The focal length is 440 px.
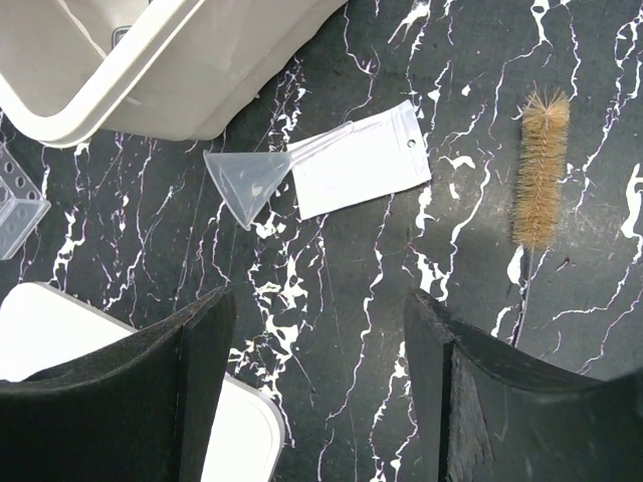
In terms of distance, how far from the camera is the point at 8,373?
1.348 feet

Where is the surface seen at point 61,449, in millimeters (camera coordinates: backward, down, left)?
(-59, 28, 34)

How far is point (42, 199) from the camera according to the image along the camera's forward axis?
0.404m

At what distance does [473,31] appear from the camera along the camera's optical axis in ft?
0.943

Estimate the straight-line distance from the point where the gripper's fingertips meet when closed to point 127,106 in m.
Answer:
0.154

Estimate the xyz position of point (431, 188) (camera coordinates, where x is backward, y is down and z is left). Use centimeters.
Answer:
(-29.9, -3.6, -7.6)

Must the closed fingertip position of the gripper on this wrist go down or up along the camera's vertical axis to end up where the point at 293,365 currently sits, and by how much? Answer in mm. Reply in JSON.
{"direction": "down", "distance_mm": 76}

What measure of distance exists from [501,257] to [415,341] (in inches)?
7.37

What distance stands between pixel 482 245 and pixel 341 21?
0.189 meters

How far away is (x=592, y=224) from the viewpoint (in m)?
0.268

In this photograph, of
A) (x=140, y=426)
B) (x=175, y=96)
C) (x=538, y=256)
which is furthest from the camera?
(x=538, y=256)

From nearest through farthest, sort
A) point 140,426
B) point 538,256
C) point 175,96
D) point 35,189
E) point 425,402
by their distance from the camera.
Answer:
point 140,426
point 425,402
point 175,96
point 538,256
point 35,189

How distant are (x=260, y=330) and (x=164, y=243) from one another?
11.1 cm

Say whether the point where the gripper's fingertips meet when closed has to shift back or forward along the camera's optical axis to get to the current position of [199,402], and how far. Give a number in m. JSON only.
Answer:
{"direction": "back", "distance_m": 0.037}

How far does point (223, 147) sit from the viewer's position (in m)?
0.348

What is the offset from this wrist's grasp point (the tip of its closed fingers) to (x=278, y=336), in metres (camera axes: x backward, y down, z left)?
(-0.189, 0.055, 0.031)

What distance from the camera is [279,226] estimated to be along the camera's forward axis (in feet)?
1.100

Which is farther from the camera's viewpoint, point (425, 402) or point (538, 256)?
point (538, 256)

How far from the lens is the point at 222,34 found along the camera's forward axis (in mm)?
234

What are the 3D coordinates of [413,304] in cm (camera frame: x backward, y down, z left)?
(-12.6, 1.9, -2.7)

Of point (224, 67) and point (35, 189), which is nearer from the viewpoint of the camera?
point (224, 67)

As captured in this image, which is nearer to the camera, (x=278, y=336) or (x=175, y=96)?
(x=175, y=96)

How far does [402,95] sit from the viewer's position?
0.303m

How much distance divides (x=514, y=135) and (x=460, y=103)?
0.136 feet

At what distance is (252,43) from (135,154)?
0.550 feet

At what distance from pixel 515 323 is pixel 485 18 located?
0.671 ft

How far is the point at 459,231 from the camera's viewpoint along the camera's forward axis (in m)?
0.294
